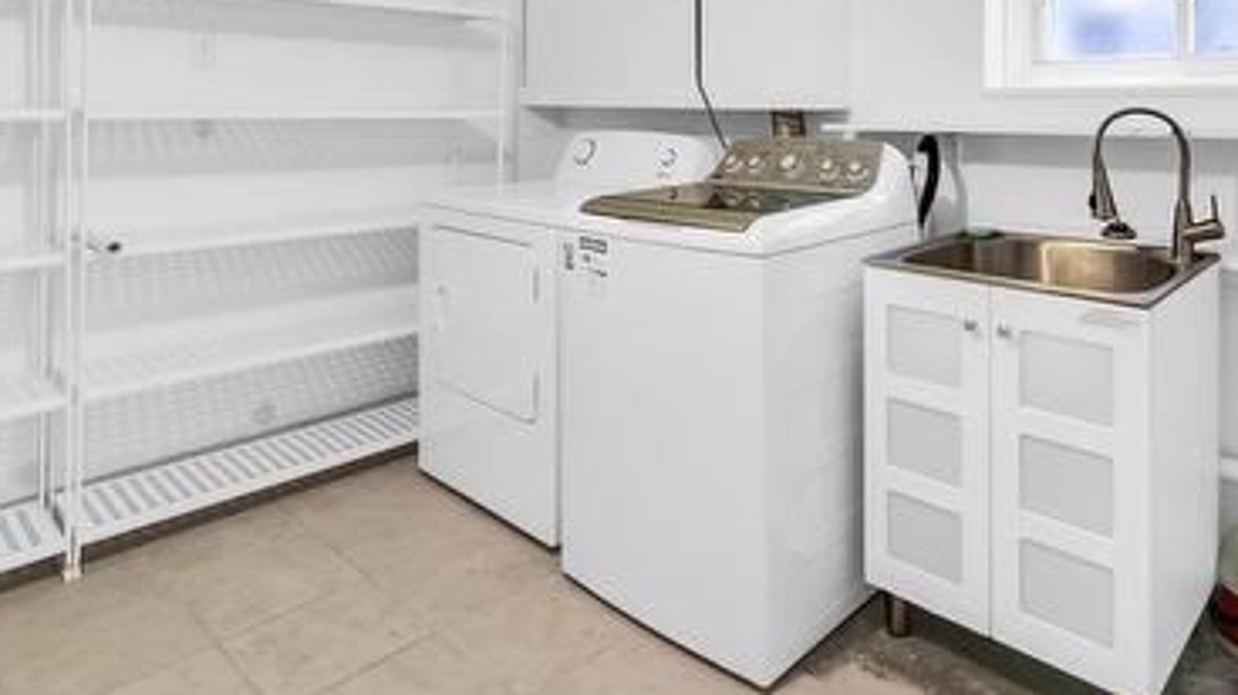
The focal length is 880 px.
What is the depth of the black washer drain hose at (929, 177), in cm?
256.4
